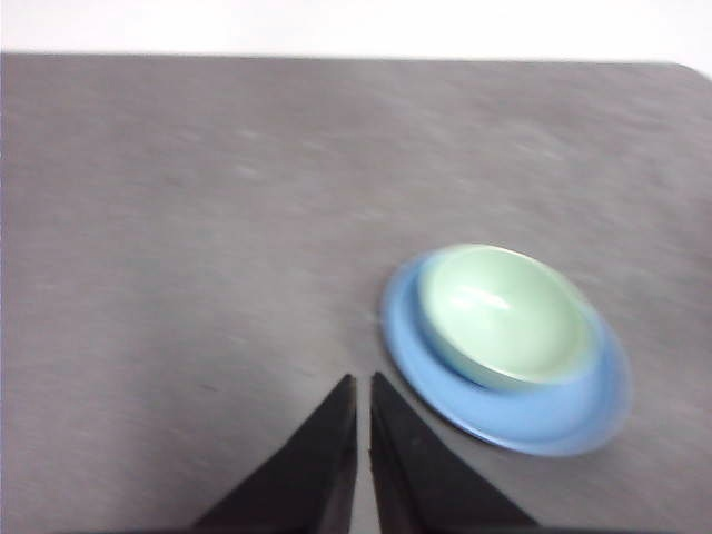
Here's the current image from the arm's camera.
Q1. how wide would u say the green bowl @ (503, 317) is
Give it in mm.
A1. 142 mm

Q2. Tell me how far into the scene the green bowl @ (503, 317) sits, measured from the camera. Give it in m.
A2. 0.469 m

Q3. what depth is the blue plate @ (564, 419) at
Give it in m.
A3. 0.402 m

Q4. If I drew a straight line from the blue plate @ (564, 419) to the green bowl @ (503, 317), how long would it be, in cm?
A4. 10.4 cm

